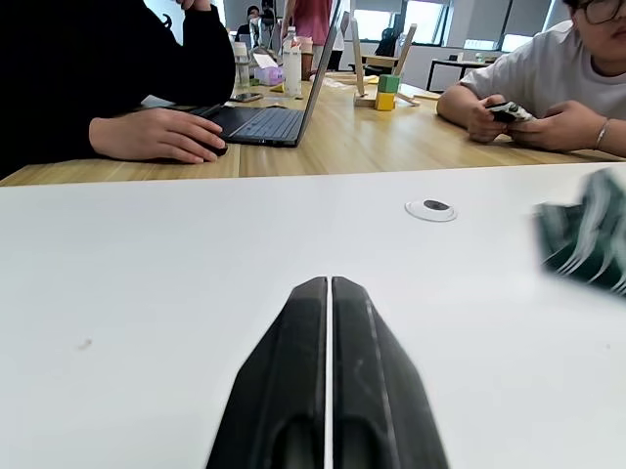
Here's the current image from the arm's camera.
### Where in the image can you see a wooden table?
(372, 137)

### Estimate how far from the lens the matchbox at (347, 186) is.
This image doesn't seem to have a matchbox in it.

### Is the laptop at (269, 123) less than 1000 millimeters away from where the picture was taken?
Yes.

